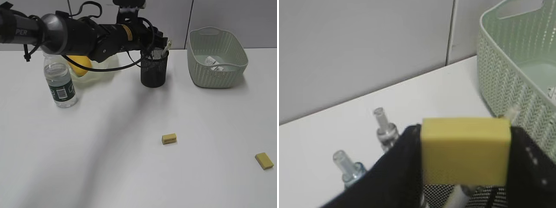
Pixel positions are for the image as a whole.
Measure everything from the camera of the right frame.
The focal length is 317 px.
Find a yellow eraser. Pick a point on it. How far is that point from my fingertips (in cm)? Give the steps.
Where the fingertips would meet: at (464, 159), depth ≈ 12.0 cm
Yellow eraser: at (465, 152), depth ≈ 10.7 cm
Ahead = object depth - fingertip depth = 10.7 - 12.0 = -1.3 cm
Right of the fingertips ≈ 0.0 cm
Down from the fingertips ≈ -0.6 cm
Straight-line distance = √(ahead² + right² + down²) = √((-1.3)² + 0.0² + (-0.6)²) = 1.4 cm
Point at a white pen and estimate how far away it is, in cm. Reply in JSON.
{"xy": [452, 205], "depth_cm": 18.4}
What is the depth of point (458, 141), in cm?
10.6
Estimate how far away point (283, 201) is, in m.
0.249
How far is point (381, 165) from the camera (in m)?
0.090
